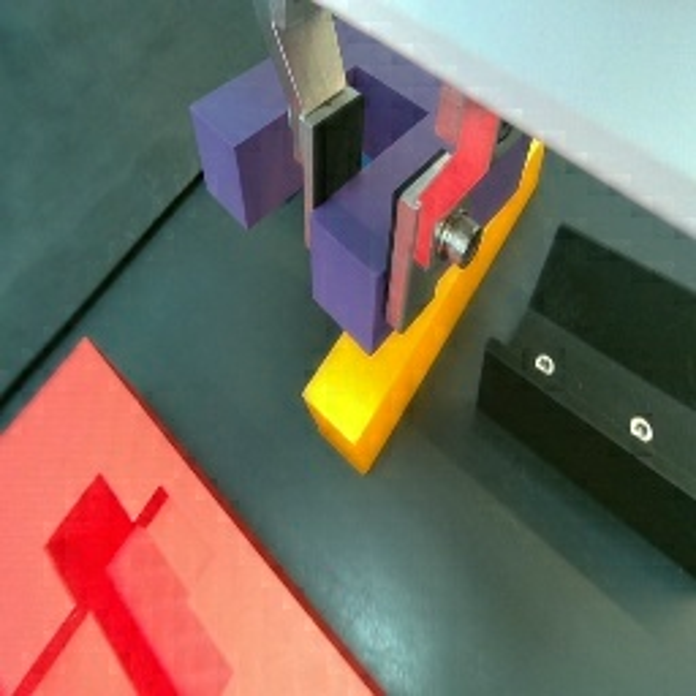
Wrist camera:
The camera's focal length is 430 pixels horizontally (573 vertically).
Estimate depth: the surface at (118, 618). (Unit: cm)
The camera is 21.1 centimetres from the surface at (118, 618).

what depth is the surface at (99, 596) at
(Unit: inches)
8.3 inches.

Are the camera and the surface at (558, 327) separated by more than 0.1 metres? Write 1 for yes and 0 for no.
1

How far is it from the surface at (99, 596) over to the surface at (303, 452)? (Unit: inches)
Just about 4.6 inches.

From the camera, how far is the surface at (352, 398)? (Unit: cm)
About 22.0 centimetres.

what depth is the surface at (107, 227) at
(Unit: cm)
About 33.5 centimetres from the camera.

